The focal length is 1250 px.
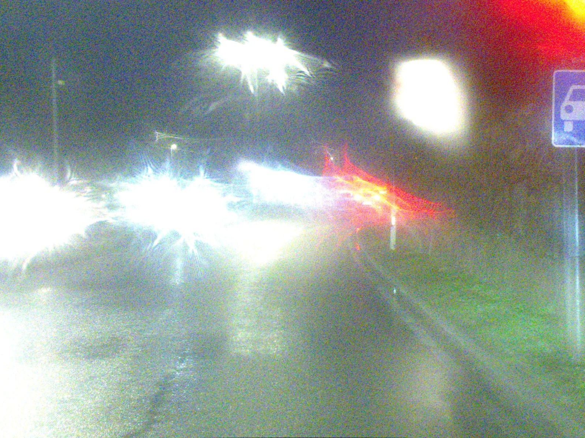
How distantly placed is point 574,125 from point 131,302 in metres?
8.76

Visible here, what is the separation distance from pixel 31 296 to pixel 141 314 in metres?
3.25

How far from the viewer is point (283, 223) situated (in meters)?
70.7

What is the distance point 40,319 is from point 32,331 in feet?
4.68

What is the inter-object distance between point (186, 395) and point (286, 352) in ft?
8.74

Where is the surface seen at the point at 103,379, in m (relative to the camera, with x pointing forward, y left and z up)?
(10.10, 1.53, -1.29)

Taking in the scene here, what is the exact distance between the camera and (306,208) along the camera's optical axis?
70.7 metres

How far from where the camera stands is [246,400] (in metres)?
9.27

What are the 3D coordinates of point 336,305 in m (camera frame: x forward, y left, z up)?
(17.42, -0.62, -1.20)

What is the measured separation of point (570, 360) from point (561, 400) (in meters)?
0.85

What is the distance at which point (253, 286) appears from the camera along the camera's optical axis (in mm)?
70695

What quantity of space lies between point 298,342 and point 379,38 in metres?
12.4

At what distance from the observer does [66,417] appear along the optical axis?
8524mm

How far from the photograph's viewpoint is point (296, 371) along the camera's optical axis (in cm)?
1074

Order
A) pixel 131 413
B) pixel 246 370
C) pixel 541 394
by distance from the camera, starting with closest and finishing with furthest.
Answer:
pixel 131 413, pixel 541 394, pixel 246 370

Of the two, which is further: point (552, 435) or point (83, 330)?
point (83, 330)

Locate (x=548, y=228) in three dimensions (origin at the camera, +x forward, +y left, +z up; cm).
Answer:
(980, -200, -8)

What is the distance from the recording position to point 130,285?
20023mm

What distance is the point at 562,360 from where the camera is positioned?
33.2 ft

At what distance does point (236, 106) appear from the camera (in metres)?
70.3

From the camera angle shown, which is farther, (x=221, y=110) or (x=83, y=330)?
(x=221, y=110)

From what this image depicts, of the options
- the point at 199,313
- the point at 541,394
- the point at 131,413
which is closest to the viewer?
the point at 131,413
